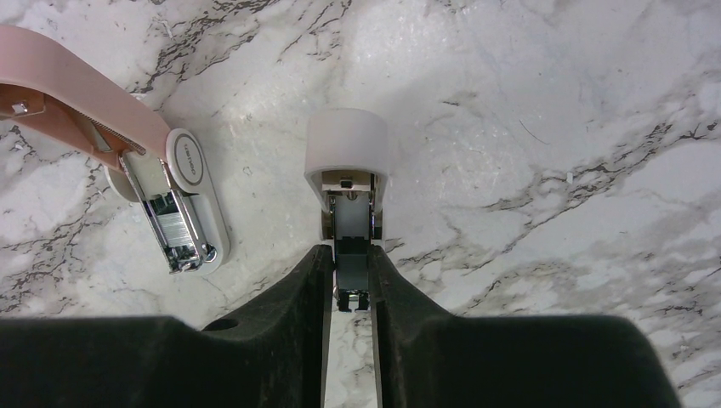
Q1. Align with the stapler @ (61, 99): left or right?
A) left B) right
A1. A

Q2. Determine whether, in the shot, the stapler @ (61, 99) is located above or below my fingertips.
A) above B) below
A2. A

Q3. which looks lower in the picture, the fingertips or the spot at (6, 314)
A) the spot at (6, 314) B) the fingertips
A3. A

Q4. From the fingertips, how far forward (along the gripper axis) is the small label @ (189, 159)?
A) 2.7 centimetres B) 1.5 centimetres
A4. A

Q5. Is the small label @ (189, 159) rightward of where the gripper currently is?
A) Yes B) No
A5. B

